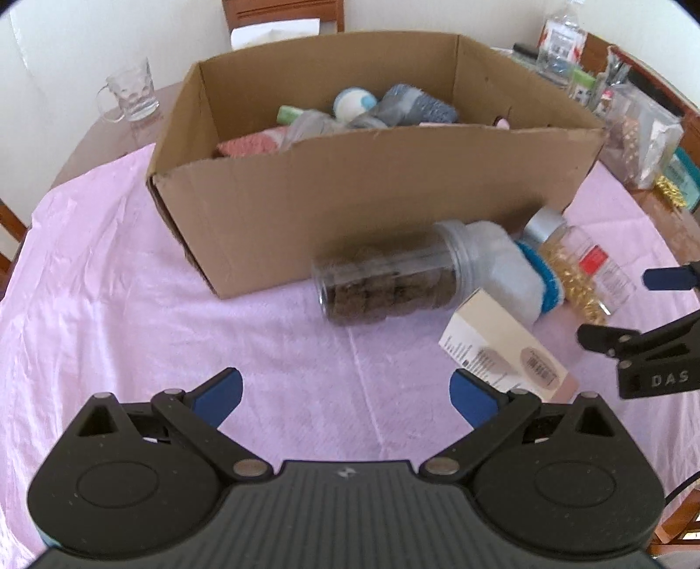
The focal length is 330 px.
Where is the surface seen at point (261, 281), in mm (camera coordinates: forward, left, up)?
(200, 54, 9)

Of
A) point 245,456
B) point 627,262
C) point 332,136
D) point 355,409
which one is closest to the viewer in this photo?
point 245,456

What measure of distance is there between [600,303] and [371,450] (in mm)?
179

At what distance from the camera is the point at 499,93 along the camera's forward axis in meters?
0.253

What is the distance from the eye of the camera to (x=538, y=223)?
0.195 metres

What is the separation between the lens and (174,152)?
152 mm

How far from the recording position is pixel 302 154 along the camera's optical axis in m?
0.129

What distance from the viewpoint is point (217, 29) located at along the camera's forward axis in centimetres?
73.1

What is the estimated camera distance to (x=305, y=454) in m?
0.158

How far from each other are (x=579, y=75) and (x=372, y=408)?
1.890ft

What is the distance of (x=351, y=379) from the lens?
18.0 centimetres

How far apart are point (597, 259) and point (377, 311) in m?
0.154

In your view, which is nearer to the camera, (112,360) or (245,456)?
(245,456)

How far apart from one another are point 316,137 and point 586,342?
0.613ft

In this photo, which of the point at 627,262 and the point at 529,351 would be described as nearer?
the point at 529,351

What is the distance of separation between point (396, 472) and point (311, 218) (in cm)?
13.2

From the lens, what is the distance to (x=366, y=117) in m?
0.235

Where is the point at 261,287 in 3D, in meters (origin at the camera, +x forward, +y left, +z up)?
(0.206, 0.055, 0.005)

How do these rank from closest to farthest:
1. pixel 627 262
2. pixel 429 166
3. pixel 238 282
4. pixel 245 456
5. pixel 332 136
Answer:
1. pixel 245 456
2. pixel 332 136
3. pixel 429 166
4. pixel 238 282
5. pixel 627 262

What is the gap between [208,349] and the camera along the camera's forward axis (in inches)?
7.52

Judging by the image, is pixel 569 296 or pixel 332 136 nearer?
pixel 332 136

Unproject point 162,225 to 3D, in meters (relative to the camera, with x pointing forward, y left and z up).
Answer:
(0.250, 0.163, 0.061)

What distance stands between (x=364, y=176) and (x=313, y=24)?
0.386 meters
